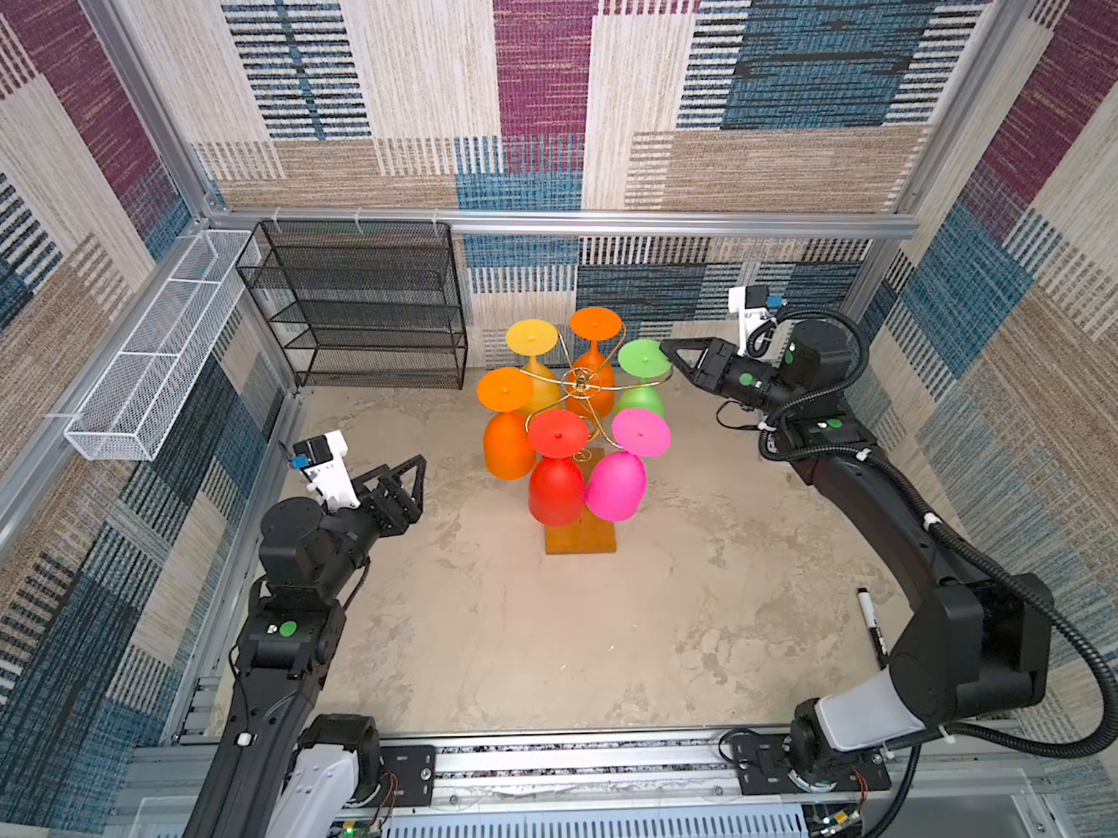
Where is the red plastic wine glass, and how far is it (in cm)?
(557, 490), 75.8 cm
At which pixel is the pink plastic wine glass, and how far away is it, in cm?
(615, 494), 78.4 cm
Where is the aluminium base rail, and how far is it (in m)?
(646, 793), 0.741 m
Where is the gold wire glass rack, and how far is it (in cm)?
(582, 536), 96.1 cm
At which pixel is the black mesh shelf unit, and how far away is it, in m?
(347, 304), 1.126 m
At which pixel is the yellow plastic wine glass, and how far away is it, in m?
(532, 338), 0.806 m
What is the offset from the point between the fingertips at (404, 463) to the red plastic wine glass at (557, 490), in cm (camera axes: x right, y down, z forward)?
20.1, 3.9, 3.2
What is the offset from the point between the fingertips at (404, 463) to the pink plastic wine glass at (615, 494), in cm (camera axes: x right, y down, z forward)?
28.5, 4.7, 5.8
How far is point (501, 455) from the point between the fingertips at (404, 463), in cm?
14.5
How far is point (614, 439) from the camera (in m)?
0.696
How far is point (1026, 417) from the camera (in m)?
0.752
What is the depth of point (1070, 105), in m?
0.681
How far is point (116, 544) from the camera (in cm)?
75.0
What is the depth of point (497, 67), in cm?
79.5
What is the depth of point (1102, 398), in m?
0.650
